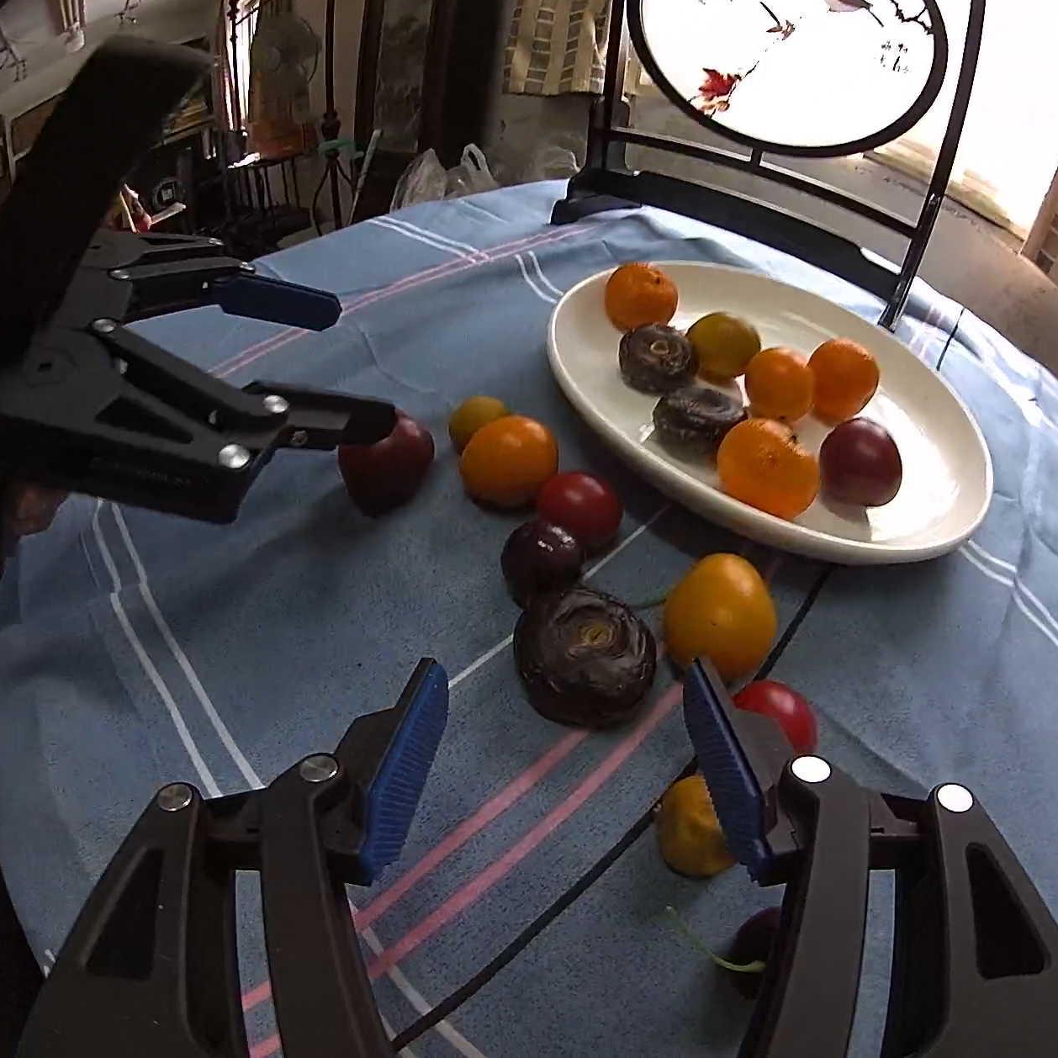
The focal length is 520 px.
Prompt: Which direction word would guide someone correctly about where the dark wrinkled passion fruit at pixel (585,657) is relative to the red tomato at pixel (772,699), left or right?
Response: left

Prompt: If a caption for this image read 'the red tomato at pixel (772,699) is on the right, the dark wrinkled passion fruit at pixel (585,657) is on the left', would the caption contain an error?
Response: no

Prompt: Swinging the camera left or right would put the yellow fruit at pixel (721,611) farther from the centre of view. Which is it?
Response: left

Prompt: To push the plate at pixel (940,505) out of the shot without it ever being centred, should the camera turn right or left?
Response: left

